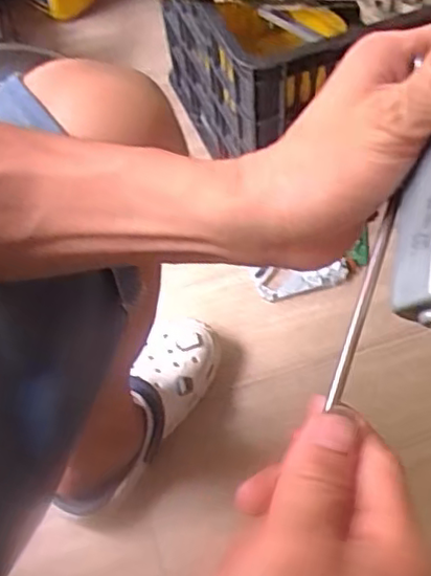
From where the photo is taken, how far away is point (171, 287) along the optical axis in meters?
0.887

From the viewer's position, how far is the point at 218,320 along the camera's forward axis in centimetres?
85.6

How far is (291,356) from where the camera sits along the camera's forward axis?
0.833 m

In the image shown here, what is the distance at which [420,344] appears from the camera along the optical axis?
81.7 centimetres

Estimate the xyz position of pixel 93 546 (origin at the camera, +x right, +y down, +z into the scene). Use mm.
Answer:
(-136, 289, 711)

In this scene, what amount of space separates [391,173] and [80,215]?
0.147 meters

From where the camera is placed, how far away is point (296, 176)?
0.904 feet

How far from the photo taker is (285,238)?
0.286 m

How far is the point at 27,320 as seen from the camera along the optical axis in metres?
0.403

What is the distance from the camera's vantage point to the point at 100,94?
403mm

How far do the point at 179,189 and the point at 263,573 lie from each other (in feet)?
0.573

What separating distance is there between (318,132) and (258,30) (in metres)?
0.778

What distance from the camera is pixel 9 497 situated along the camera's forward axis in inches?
15.94

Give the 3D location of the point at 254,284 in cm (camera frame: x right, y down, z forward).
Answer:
(5.4, -0.3, 87.9)

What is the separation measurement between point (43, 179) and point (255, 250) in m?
0.108

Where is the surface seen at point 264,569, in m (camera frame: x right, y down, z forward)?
(0.014, 0.084, 0.184)
